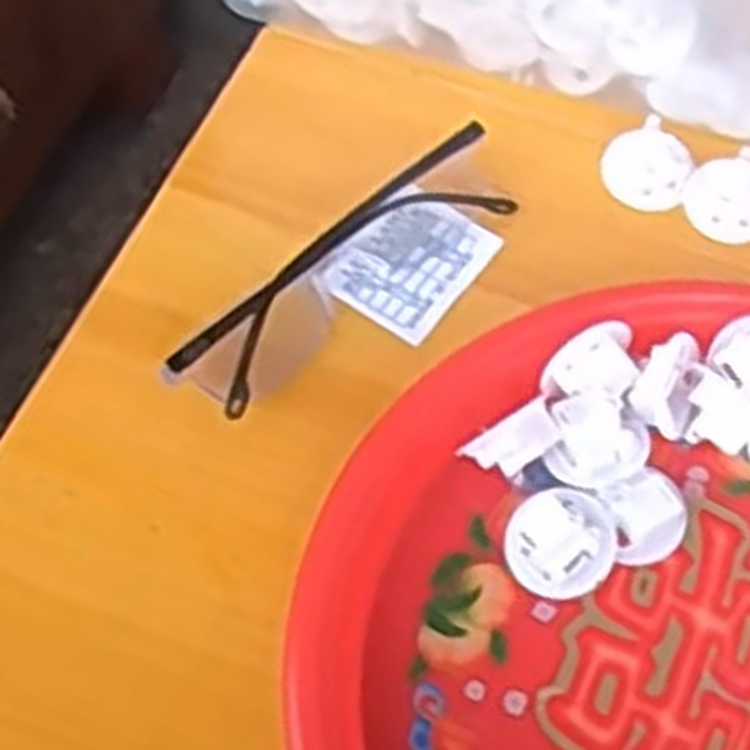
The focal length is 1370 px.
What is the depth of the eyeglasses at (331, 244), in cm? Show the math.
Edge pixels: (162, 372), (485, 131)
True size ≈ 13.1 cm
Size in pixels = √((485 − 162)² + (372 − 131)²) = 403 px
Depth = focal length × true size ÷ size in pixels = 1370 × 13.1 ÷ 403 = 44.5 cm
